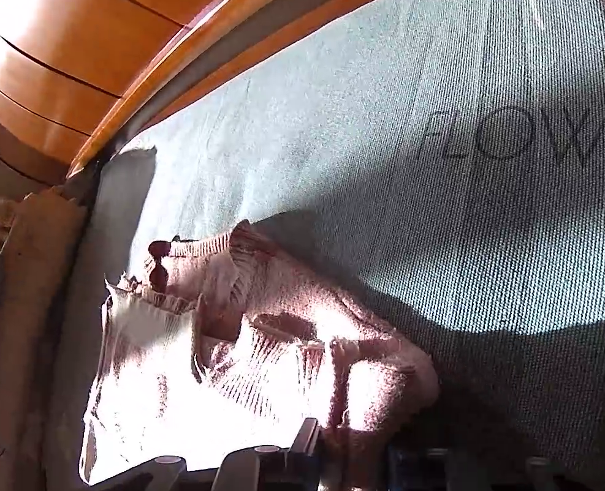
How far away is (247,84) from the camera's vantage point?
39.6 cm

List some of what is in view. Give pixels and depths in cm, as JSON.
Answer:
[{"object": "sweater", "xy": [259, 350], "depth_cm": 20.4}]

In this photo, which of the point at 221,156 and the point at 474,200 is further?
the point at 221,156

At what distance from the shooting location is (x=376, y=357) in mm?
135

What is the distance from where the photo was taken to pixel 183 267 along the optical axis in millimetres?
355

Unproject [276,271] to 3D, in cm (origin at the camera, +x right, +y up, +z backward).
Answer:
(-1.3, -1.3, -23.0)

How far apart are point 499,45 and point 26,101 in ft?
2.59

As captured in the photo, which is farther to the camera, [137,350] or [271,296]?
[137,350]

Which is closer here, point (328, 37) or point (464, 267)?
point (464, 267)

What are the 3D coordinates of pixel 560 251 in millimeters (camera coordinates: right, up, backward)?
(81, 0, -129)

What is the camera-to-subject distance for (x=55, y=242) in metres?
0.89

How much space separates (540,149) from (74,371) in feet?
2.34

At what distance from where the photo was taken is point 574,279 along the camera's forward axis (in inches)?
4.84

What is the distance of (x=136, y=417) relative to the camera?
32.3cm

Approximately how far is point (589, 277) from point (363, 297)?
0.09 m

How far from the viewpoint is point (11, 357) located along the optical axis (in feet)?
2.75

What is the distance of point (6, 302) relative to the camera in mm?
859

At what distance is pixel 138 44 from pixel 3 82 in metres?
0.37
